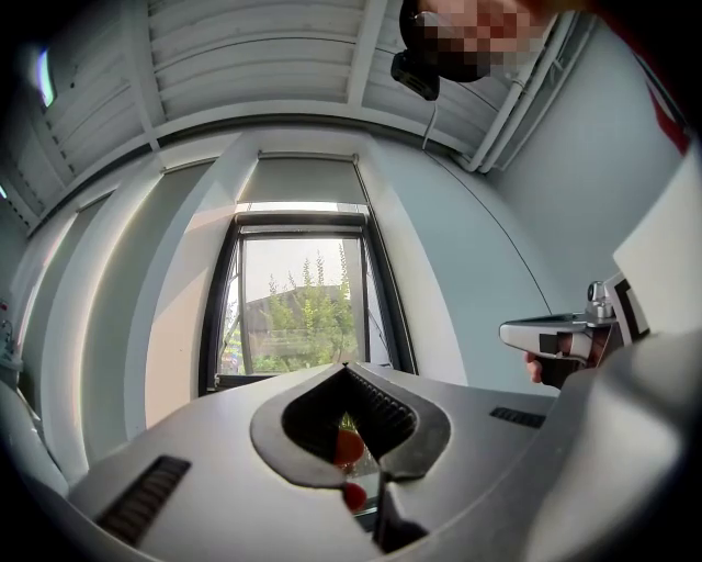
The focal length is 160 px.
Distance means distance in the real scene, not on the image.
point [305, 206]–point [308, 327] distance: 65 cm
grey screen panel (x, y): [304, 181]
